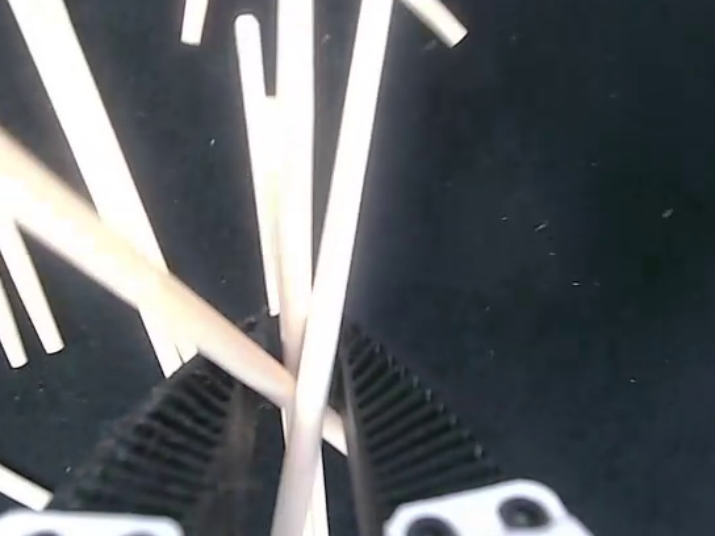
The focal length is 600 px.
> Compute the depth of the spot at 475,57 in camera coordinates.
Maybe 6.4 inches.
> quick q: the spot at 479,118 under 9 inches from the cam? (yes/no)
Yes
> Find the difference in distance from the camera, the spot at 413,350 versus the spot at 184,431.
Roughly 3.7 inches.
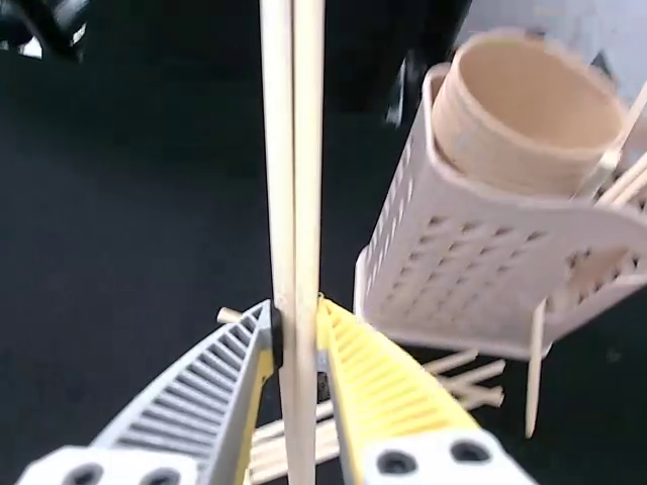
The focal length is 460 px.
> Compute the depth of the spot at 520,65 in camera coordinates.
Maybe 8.2 inches.
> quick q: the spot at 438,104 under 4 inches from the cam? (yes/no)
No
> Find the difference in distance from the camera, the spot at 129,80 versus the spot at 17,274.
Roughly 4.5 inches.
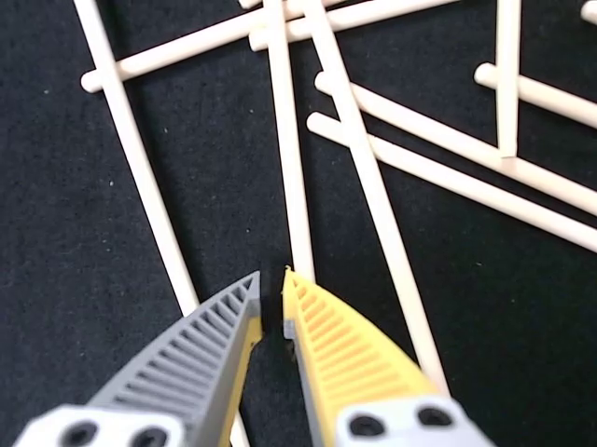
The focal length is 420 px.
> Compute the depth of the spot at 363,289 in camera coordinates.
Maybe 4.9 inches.
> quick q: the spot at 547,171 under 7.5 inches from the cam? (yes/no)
Yes
